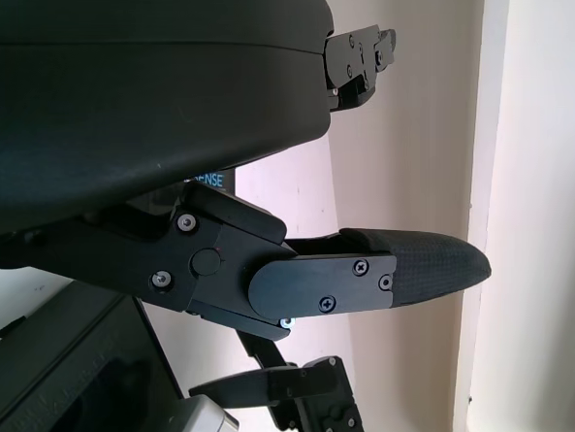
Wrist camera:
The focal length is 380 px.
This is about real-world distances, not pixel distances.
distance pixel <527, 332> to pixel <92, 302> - 55.0 centimeters
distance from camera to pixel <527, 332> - 50.3 centimeters
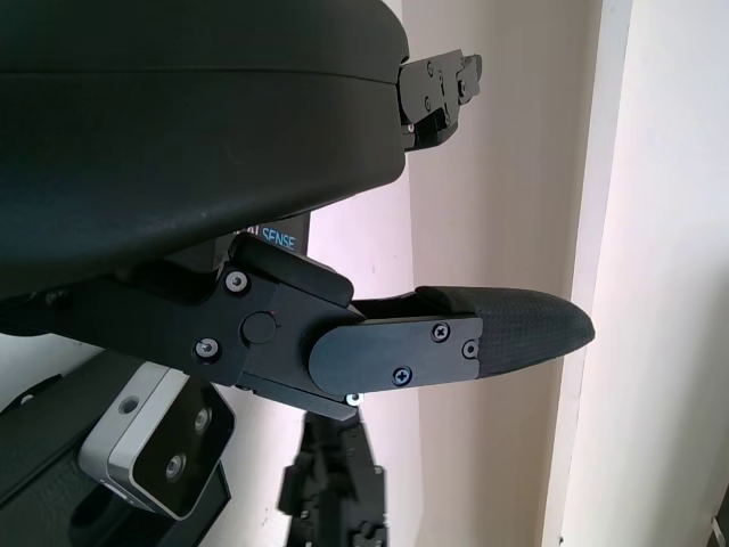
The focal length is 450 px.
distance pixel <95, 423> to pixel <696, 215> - 47.2 centimeters
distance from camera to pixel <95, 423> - 12.1 centimeters
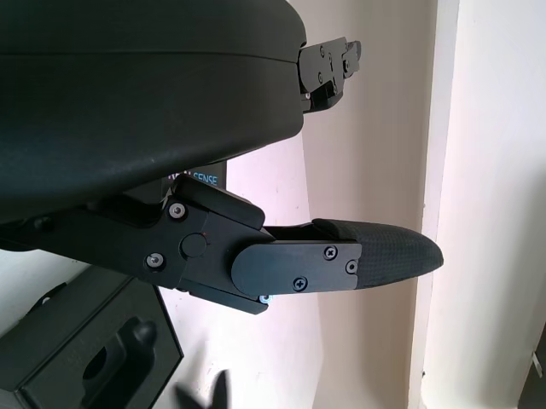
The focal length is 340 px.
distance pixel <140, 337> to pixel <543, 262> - 52.1 centimeters
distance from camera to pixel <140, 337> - 16.4 centimeters
